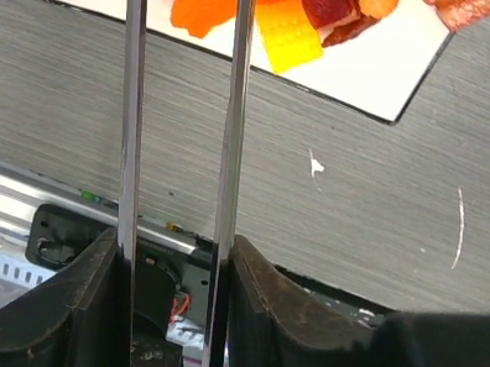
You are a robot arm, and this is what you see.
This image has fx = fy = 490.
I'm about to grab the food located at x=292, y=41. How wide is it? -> 2.3 centimeters
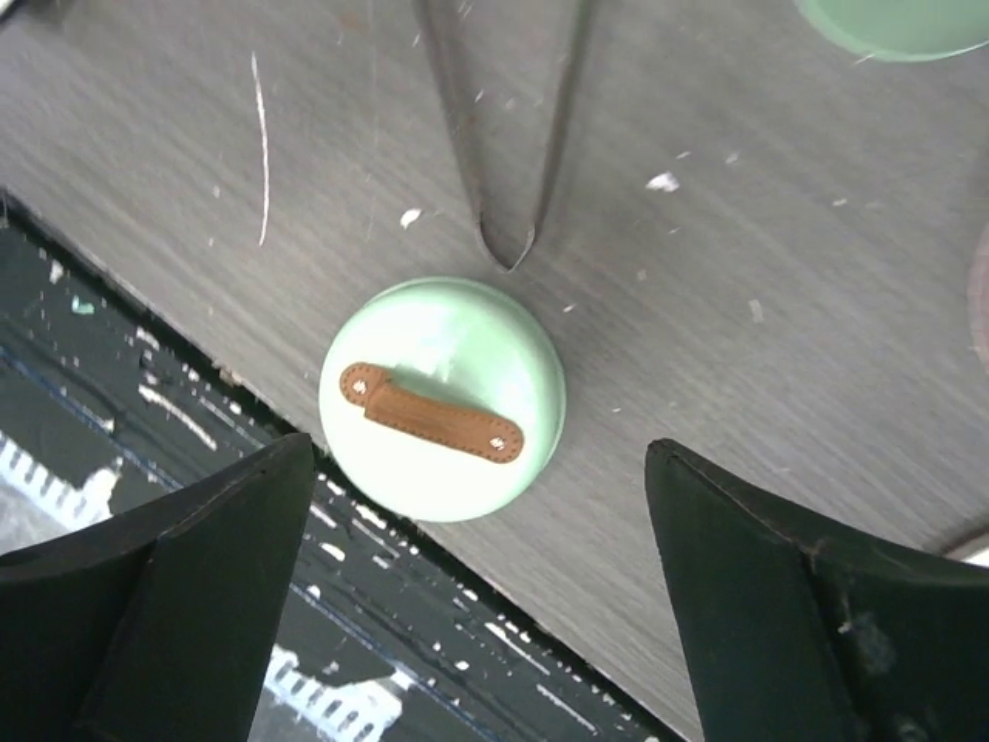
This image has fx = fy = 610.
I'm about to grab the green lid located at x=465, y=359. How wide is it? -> 10.3 centimeters
